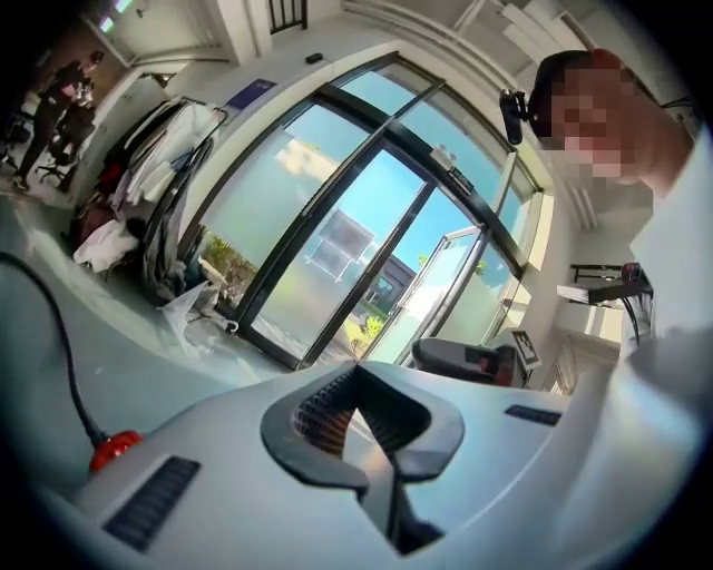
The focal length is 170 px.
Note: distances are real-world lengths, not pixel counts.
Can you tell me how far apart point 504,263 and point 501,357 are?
7.536 ft

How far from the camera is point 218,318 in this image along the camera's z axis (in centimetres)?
123.5

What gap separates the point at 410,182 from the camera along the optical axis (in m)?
1.461

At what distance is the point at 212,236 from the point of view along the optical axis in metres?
1.347

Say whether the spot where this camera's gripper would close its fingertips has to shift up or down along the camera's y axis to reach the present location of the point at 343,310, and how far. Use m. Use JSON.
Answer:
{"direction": "down", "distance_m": 0.174}

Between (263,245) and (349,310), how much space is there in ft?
3.081

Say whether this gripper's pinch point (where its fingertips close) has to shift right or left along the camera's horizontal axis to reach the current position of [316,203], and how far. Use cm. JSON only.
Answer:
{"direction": "left", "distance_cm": 33.1}

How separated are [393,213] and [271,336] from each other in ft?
5.234

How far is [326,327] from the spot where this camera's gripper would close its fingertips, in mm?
1373

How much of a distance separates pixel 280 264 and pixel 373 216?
0.920 m

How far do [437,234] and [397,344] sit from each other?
128.0cm

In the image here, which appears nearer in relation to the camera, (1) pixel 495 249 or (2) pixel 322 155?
(2) pixel 322 155

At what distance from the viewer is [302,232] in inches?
53.47

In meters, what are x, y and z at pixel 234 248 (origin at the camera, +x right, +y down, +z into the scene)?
(-1.095, -0.315, 1.319)

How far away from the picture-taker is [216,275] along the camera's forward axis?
4.566 feet

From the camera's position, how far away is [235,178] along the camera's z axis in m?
1.253

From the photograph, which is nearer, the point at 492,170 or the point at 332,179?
the point at 332,179

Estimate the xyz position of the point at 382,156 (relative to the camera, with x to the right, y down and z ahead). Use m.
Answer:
(0.268, -1.249, 1.408)

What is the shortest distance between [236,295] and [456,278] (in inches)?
85.51

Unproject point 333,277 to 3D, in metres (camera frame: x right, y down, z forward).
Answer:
(-0.187, -0.049, 1.438)

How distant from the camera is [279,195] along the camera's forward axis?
52.52 inches

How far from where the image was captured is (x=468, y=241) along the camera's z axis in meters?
1.617

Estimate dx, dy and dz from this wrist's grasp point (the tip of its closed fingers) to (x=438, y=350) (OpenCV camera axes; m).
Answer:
(0.084, 0.021, 0.058)

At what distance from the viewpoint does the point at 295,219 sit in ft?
4.260
